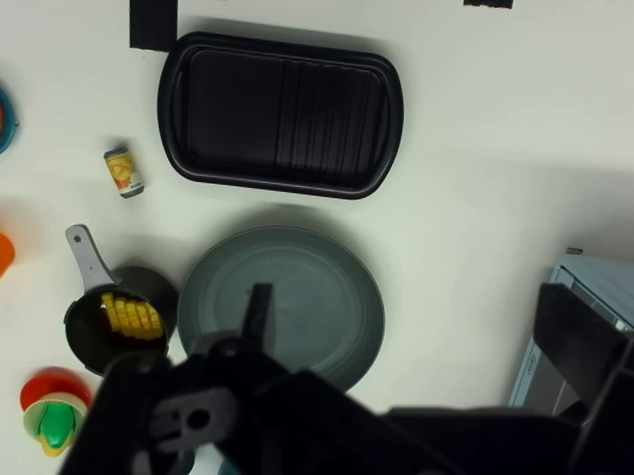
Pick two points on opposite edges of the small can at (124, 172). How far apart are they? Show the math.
Physical span ≈ 5.3 cm
Edges: (115, 149), (133, 195)
Span in pixels = √((133 - 115)² + (195 - 149)²) = 49 px
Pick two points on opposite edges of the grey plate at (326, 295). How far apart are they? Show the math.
Physical span ≈ 23.7 cm
Edges: (188, 277), (383, 324)
Span in pixels = √((383 - 188)² + (324 - 277)²) = 201 px
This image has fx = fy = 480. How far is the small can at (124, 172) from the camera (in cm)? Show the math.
Distance from the camera = focal length · physical span / span in pixels = 480 · 5.3 / 49 = 51.9 cm
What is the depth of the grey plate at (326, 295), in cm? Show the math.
Distance from the camera = focal length · physical span / span in pixels = 480 · 23.7 / 201 = 56.6 cm
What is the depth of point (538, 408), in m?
0.576
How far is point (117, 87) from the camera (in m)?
0.527
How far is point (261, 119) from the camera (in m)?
0.530
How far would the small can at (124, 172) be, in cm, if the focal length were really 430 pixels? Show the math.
Distance from the camera = focal length · physical span / span in pixels = 430 · 5.3 / 49 = 46.5 cm
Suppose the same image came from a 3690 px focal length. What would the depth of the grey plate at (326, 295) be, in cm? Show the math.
Distance from the camera = focal length · physical span / span in pixels = 3690 · 23.7 / 201 = 435.1 cm
